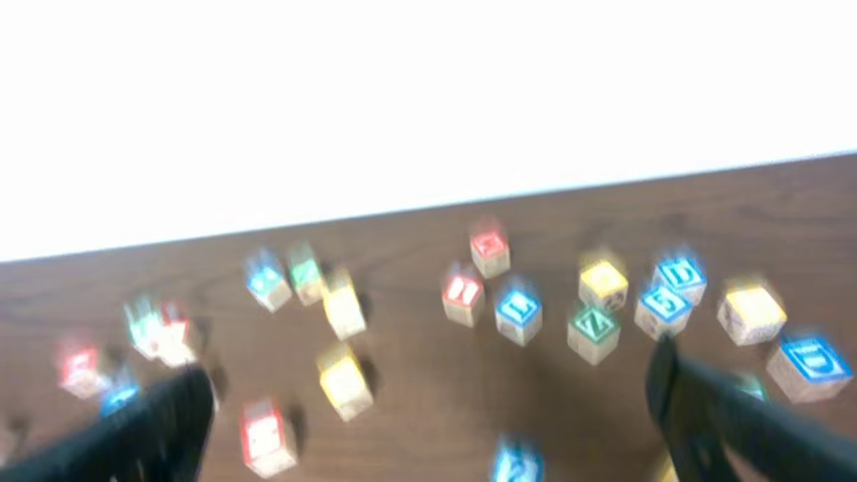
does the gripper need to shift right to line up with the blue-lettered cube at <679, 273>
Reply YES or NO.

YES

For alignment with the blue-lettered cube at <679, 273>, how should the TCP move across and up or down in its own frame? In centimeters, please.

22.0 centimeters right and 11.2 centimeters down

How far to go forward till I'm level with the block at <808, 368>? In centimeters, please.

Around 16.5 centimeters

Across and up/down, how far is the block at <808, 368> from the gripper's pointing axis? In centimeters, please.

26.5 centimeters right and 13.5 centimeters down

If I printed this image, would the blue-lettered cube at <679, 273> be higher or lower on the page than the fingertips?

Higher

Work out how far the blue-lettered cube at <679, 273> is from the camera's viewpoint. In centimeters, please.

Around 37.6 centimeters

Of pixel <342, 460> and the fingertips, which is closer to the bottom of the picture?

Pixel <342, 460>

